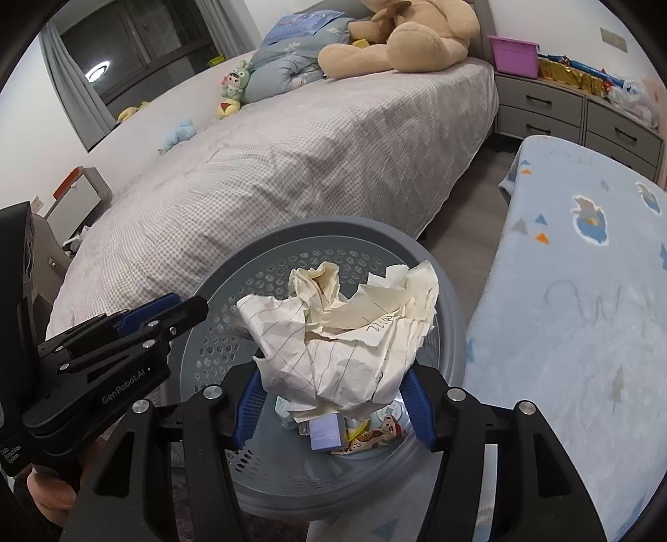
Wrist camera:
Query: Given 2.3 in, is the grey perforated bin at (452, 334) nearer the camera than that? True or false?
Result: false
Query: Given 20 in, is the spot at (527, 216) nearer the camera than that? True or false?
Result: true
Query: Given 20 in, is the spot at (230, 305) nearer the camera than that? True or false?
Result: true
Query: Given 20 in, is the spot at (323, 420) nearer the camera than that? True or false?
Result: true
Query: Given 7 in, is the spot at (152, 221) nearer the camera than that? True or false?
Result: false
